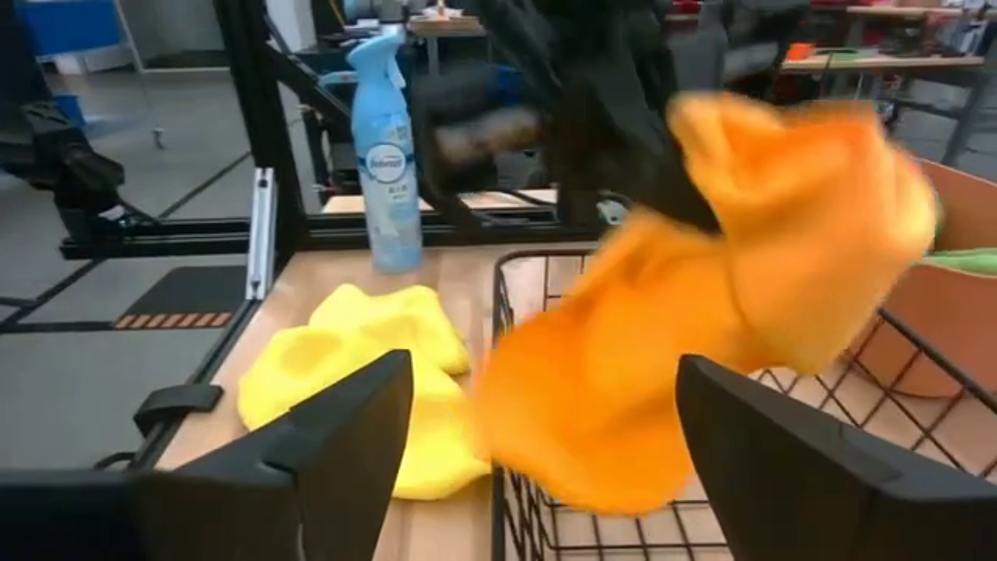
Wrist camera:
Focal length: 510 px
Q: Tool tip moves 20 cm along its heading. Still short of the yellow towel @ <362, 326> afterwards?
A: yes
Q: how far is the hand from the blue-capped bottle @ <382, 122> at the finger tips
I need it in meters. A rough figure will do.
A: 0.43
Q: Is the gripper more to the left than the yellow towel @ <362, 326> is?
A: no
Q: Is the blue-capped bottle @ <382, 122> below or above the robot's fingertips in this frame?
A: above
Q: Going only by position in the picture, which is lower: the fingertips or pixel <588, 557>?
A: pixel <588, 557>
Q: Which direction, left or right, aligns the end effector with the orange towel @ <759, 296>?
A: right
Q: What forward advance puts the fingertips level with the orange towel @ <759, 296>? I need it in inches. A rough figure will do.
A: 2
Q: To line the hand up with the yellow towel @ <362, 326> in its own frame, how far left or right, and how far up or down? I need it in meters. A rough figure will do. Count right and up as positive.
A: (-0.11, -0.11)
